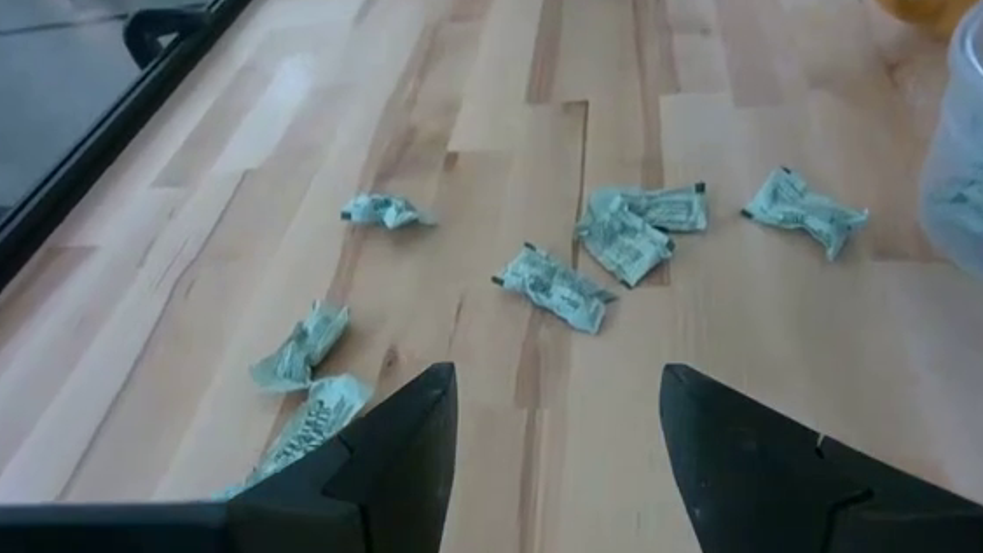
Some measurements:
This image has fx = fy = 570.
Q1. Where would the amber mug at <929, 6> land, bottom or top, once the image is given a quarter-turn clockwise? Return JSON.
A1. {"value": "bottom"}

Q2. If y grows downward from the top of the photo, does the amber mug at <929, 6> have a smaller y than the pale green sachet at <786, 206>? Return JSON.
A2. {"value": "yes"}

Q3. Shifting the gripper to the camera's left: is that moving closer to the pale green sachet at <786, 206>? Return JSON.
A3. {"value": "no"}

